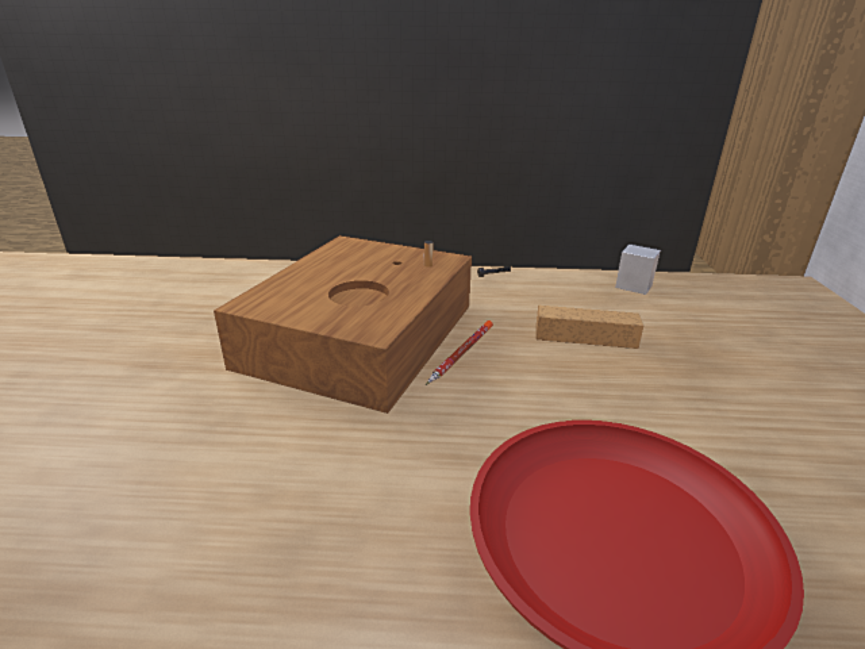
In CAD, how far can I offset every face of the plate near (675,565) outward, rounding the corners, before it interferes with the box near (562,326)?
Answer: 13.6 cm
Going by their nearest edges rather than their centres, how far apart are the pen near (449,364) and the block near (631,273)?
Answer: 17.6 cm
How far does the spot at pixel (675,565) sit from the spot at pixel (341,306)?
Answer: 28.3 cm
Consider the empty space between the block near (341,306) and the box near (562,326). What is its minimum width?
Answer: 7.3 cm
